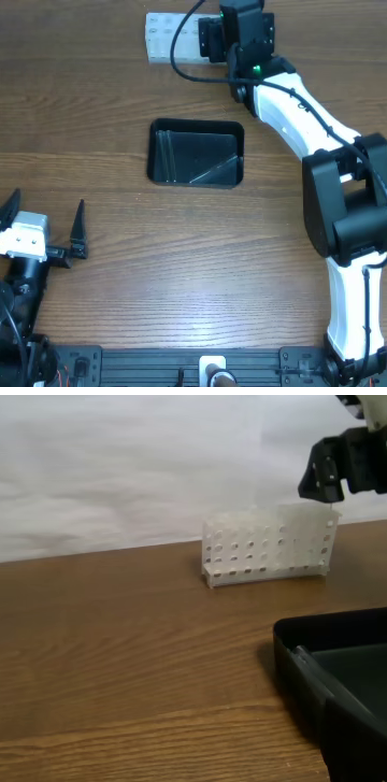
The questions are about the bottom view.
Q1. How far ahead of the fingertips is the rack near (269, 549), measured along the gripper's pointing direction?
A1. Approx. 38.7 cm.

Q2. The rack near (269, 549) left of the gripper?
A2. No

